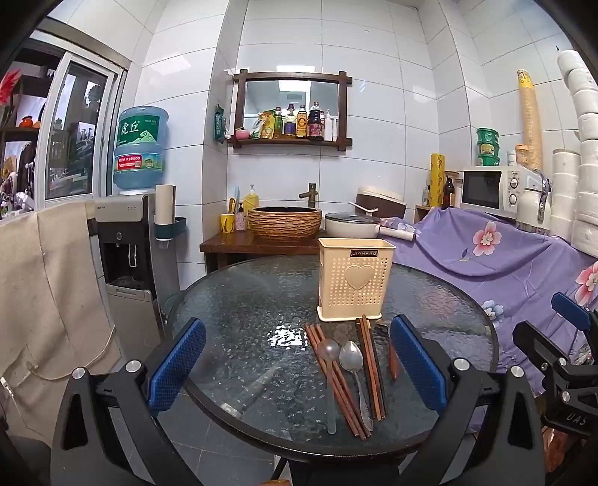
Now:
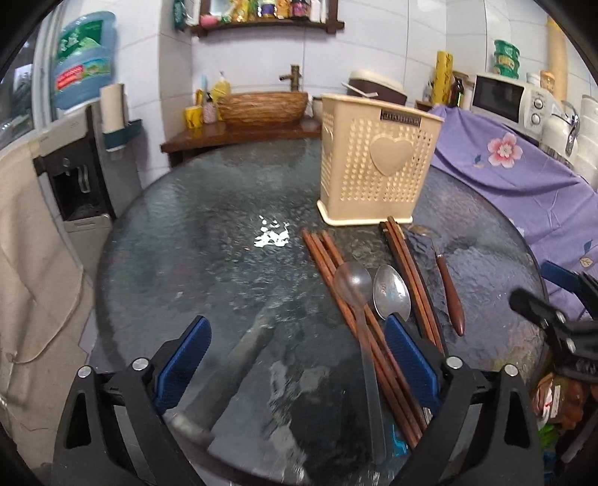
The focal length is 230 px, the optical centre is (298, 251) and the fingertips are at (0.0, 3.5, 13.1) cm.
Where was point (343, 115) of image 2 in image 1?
[327, 255]
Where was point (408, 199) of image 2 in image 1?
[375, 302]
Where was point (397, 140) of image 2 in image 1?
[362, 267]
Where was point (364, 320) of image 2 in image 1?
[332, 368]
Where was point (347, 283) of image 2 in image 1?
[325, 349]
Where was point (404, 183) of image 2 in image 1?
[370, 292]
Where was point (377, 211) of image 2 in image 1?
[353, 312]
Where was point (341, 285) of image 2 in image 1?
[322, 351]
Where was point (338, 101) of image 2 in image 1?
[324, 247]
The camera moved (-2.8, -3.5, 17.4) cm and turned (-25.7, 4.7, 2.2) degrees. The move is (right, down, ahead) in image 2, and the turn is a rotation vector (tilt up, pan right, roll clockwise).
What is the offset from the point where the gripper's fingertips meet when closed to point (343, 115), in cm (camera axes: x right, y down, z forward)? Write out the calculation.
Match in image 1: (327, 255)
Lens distortion: too large to triangulate
Depth ~ 19.4 cm
Right of the camera ~ 4.4 cm
Down from the camera ~ -13.4 cm
From the fingertips = (right, down, depth) - fingertips = (4.4, -13.4, 19.4) - (0.0, 3.5, 13.1) = (4.4, -16.9, 6.3) cm
Is that point where the fingertips would close? no
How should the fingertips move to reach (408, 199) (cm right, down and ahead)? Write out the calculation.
Match in image 1: (375, 302)
Lens distortion: too large to triangulate
Depth ~ 27.5 cm
Right of the camera ~ 14.7 cm
Down from the camera ~ -7.0 cm
From the fingertips = (right, down, depth) - fingertips = (14.7, -7.0, 27.5) - (0.0, 3.5, 13.1) = (14.7, -10.5, 14.4) cm
Is that point where the fingertips would close? no
